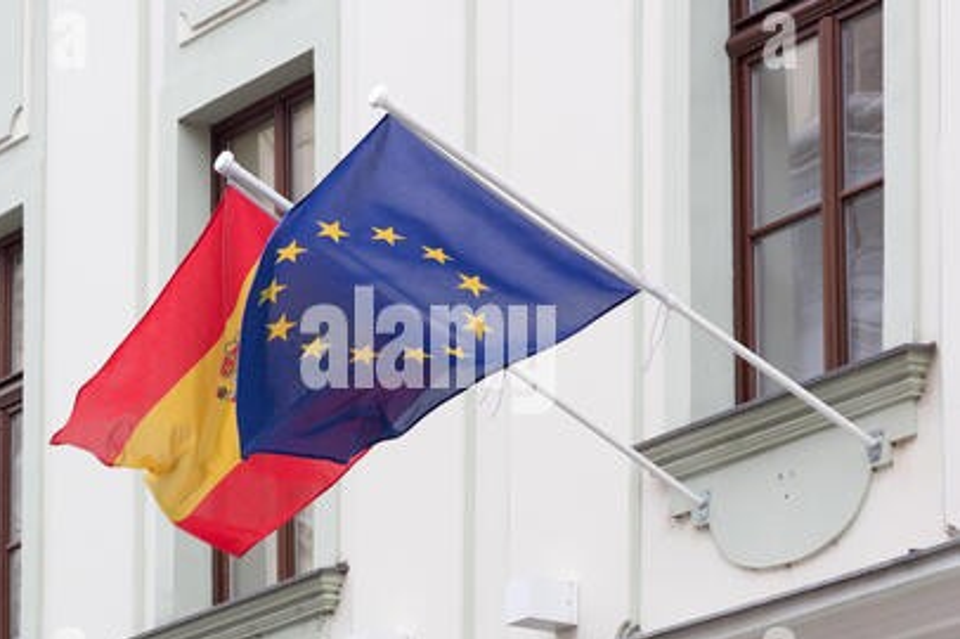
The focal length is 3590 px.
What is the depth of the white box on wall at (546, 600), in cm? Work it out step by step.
Edge pixels: (506, 604), (578, 604)
Actual span ≈ 31.9 cm
Span in the image = 578 - 506 = 72 px
Distance from the camera = focal length × actual span / span in the image = 3590 × 31.9 / 72 = 1590.6 cm
